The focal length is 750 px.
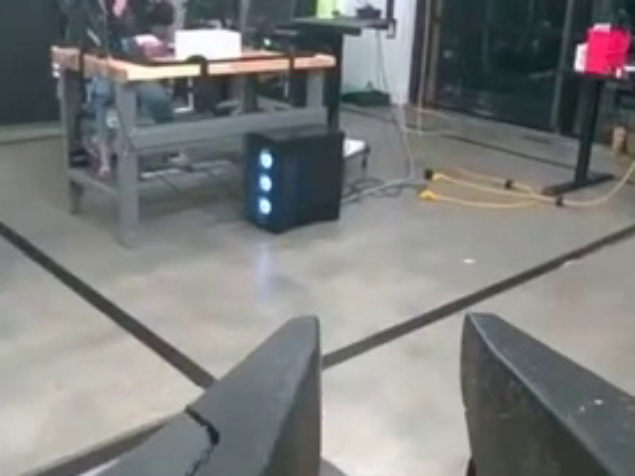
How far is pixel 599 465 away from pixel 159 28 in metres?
4.00

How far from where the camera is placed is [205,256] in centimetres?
372.9

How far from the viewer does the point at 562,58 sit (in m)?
5.46

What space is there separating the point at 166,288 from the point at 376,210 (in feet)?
5.14

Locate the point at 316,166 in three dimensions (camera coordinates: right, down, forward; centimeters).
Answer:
(-0.4, -39.6, 411.1)

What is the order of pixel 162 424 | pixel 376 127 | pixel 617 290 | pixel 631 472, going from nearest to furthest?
1. pixel 631 472
2. pixel 162 424
3. pixel 617 290
4. pixel 376 127

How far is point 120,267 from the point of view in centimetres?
353.7

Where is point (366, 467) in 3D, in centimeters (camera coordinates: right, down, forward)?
(14.6, 67.4, 220.2)

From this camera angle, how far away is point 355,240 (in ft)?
13.14

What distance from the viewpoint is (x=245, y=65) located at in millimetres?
3817

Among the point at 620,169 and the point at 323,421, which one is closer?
the point at 323,421

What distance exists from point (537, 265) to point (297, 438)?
3.80 metres

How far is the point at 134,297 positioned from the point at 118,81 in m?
1.05

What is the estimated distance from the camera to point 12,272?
3438 millimetres

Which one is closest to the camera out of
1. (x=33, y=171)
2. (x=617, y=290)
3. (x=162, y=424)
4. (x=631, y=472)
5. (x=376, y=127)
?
(x=631, y=472)

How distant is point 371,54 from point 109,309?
372.4 centimetres

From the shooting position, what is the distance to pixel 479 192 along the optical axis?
4.88 meters

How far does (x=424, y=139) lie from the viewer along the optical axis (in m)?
6.01

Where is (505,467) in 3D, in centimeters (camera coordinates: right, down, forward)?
(2.2, 2.7, 8.7)

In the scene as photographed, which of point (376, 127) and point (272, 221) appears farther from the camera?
point (376, 127)

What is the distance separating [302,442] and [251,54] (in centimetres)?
400.9

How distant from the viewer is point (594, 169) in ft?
17.38

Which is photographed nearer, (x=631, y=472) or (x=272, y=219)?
(x=631, y=472)
